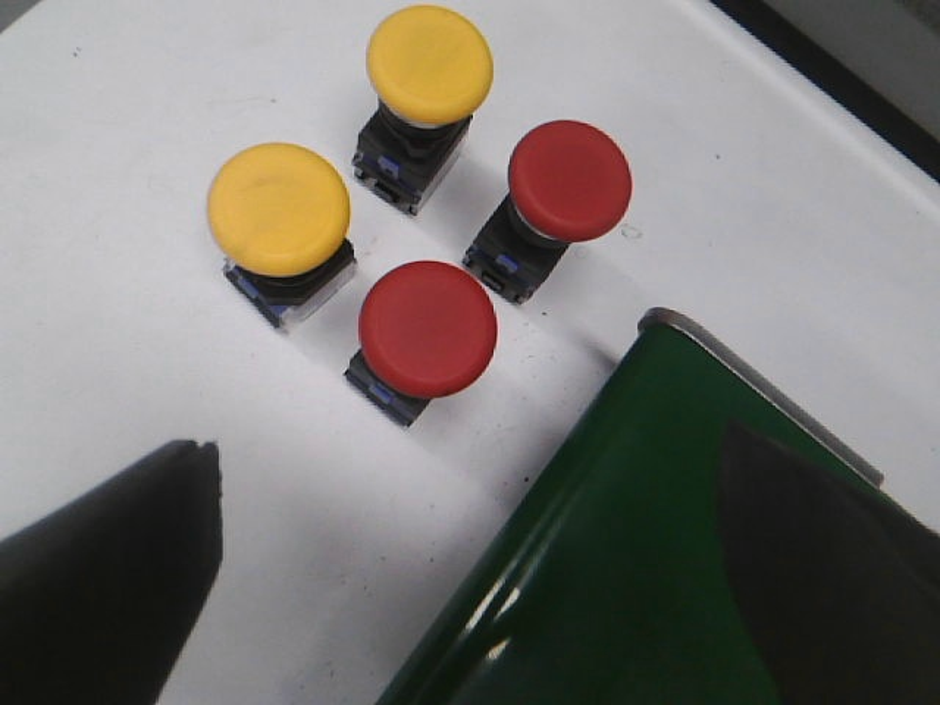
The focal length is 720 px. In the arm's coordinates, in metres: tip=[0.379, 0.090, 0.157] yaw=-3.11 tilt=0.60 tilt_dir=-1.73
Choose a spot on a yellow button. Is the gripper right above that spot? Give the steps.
Yellow button: pixel (279, 199)
Going straight down, the gripper lands at: (402, 505)
Offset right in the image ≈ -0.042 m
Offset up in the image ≈ 0.082 m
Image right, in the arm's axes = (cos(yaw), sin(yaw)) = (cos(-3.11), sin(-3.11)) = (-1.000, -0.032)
Image up, in the arm's axes = (-sin(yaw), cos(yaw)) = (0.032, -1.000)
Move = offset right · image right + offset up · image up = -0.042 · (-1.000, -0.032) + 0.082 · (0.032, -1.000) = (0.045, -0.081) m
Target = tip + move = (0.379, 0.090) + (0.045, -0.081) = (0.424, 0.009) m
Length of the move = √(0.045² + (-0.081)²) = 0.093 m
Lined up (within 0.02 m)? 0.093 ≥ 0.02, so no
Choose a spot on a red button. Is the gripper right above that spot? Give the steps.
Red button: pixel (426, 316)
Going straight down, the gripper lands at: (402, 505)
Offset right in the image ≈ -0.001 m
Offset up in the image ≈ 0.052 m
Image right, in the arm's axes = (cos(yaw), sin(yaw)) = (cos(-3.11), sin(-3.11)) = (-1.000, -0.032)
Image up, in the arm's axes = (-sin(yaw), cos(yaw)) = (0.032, -1.000)
Move = offset right · image right + offset up · image up = -0.001 · (-1.000, -0.032) + 0.052 · (0.032, -1.000) = (0.003, -0.052) m
Target = tip + move = (0.379, 0.090) + (0.003, -0.052) = (0.382, 0.038) m
Length of the move = √(0.003² + (-0.052)²) = 0.052 m
Lined up (within 0.02 m)? 0.052 ≥ 0.02, so no
